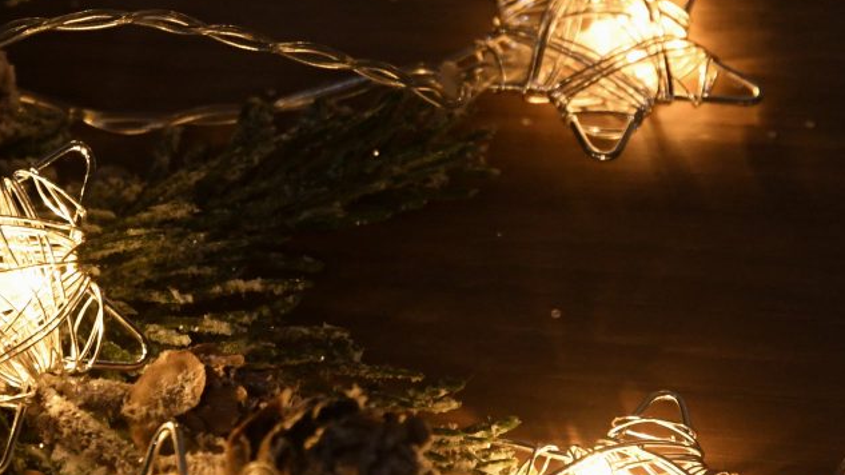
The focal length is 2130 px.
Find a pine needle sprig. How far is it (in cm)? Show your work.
Position in the image: (256, 214)
Edges: (108, 291), (455, 124)
Size in the image = sqrt((455 - 108)^2 + (291 - 124)^2) = 385 px
Physical size ≈ 8.4 cm
Depth = focal length * physical size / size in the image = 2130 * 8.4 / 385 = 46.5 cm
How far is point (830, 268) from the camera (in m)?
0.482
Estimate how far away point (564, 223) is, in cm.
49.4
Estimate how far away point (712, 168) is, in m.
0.498
